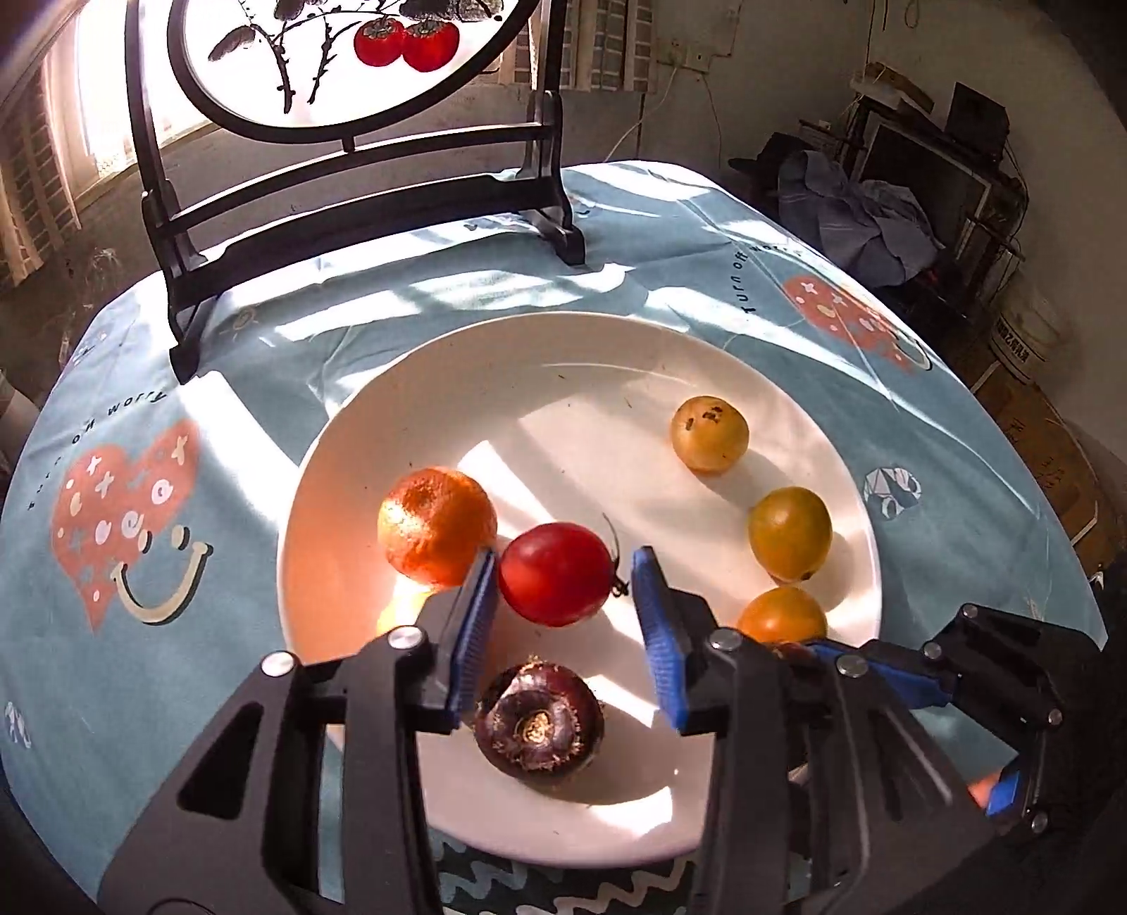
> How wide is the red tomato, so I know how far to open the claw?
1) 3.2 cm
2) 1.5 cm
1) 3.2 cm
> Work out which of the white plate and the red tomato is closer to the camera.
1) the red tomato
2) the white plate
1) the red tomato
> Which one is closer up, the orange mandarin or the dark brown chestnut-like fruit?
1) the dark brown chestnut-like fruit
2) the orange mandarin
1) the dark brown chestnut-like fruit
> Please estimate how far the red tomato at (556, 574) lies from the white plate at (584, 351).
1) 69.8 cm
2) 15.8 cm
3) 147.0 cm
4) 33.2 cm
2) 15.8 cm
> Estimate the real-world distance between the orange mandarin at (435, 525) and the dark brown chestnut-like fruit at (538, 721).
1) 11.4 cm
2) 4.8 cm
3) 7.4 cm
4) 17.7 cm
3) 7.4 cm
